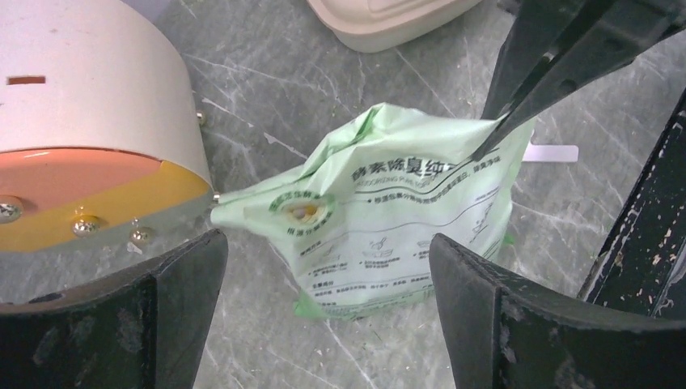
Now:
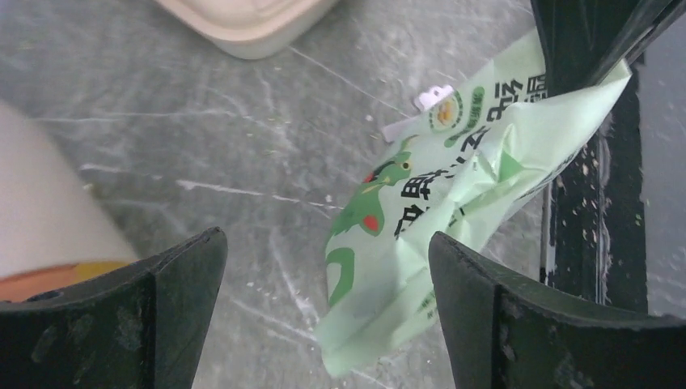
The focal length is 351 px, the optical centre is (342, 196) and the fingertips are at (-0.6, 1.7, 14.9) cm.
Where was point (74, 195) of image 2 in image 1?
[187, 119]
